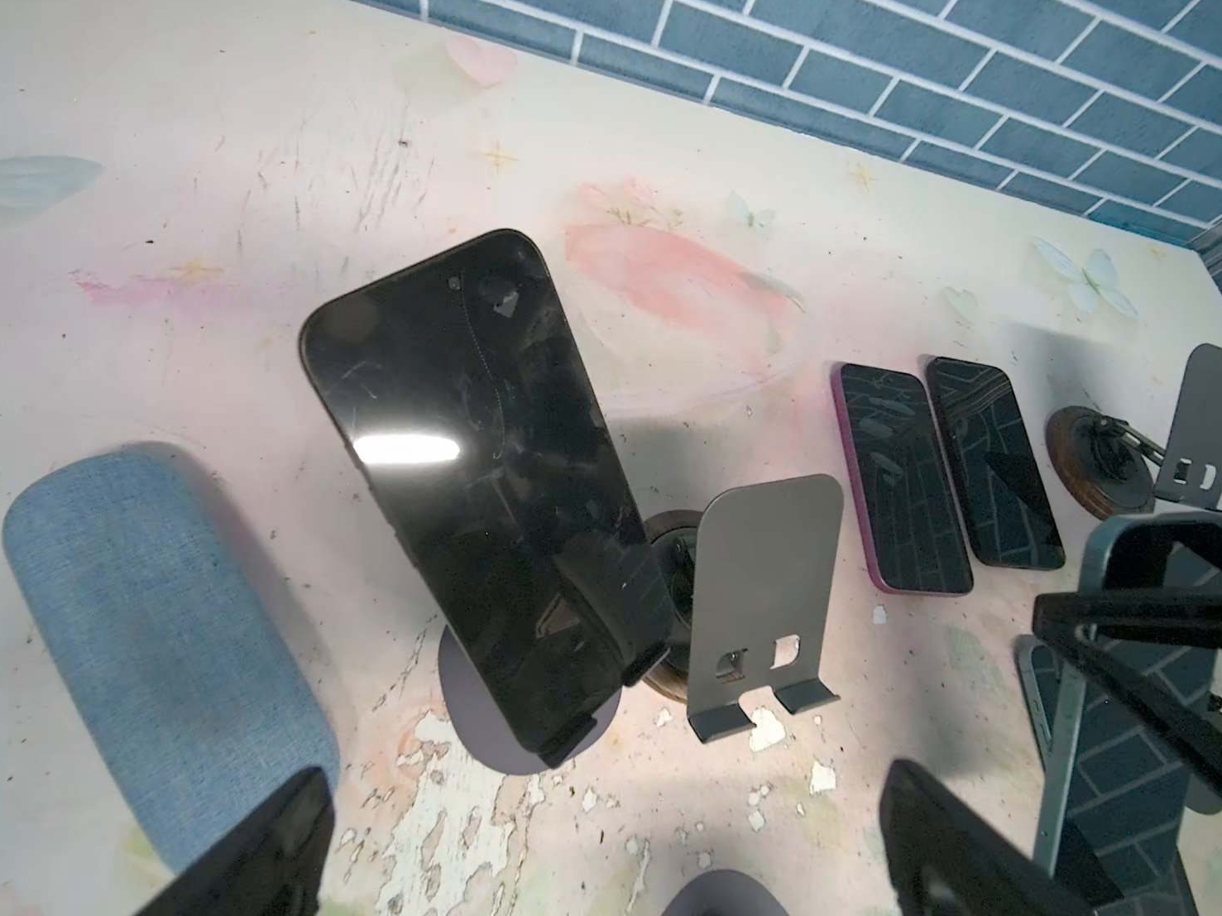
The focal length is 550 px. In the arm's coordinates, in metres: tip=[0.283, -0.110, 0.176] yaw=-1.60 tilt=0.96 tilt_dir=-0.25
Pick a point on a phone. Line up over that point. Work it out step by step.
Phone: at (908, 517)
Spot straight below the gripper: (480, 774)
Error right in the image: about 0.254 m
Error up in the image: about 0.130 m
Image right, in the arm's axes = (cos(yaw), sin(yaw)) = (cos(-1.60), sin(-1.60)) = (-0.029, -1.000)
Image up, in the arm's axes = (-sin(yaw), cos(yaw)) = (1.000, -0.029)
Move = error right * image right + error up * image up = 0.254 * (-0.029, -1.000) + 0.130 * (1.000, -0.029) = (0.123, -0.258) m
Target = tip + move = (0.283, -0.110) + (0.123, -0.258) = (0.406, -0.368) m
Distance to move = sqrt(0.123^2 + (-0.258)^2) = 0.286 m
Lined up before the move (within 0.02 m)? 0.286 >= 0.02, so no
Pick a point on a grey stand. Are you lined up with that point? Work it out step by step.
Grey stand: at (769, 528)
Spot straight below the gripper: (480, 774)
Error right in the image: about 0.095 m
Error up in the image: about 0.080 m
Image right, in the arm's axes = (cos(yaw), sin(yaw)) = (cos(-1.60), sin(-1.60)) = (-0.029, -1.000)
Image up, in the arm's axes = (-sin(yaw), cos(yaw)) = (1.000, -0.029)
Move = error right * image right + error up * image up = 0.095 * (-0.029, -1.000) + 0.080 * (1.000, -0.029) = (0.077, -0.097) m
Target = tip + move = (0.283, -0.110) + (0.077, -0.097) = (0.360, -0.207) m
Distance to move = sqrt(0.077^2 + (-0.097)^2) = 0.124 m
Lined up (within 0.02 m)? 0.124 >= 0.02, so no
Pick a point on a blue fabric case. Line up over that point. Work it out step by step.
Blue fabric case: at (207, 724)
Spot straight below the gripper: (480, 774)
Error right in the image: about -0.100 m
Error up in the image: about 0.016 m
Image right, in the arm's axes = (cos(yaw), sin(yaw)) = (cos(-1.60), sin(-1.60)) = (-0.029, -1.000)
Image up, in the arm's axes = (-sin(yaw), cos(yaw)) = (1.000, -0.029)
Move = error right * image right + error up * image up = -0.100 * (-0.029, -1.000) + 0.016 * (1.000, -0.029) = (0.019, 0.100) m
Target = tip + move = (0.283, -0.110) + (0.019, 0.100) = (0.302, -0.010) m
Distance to move = sqrt(0.019^2 + 0.100^2) = 0.102 m
Lined up before the move (within 0.02 m)? 0.102 >= 0.02, so no
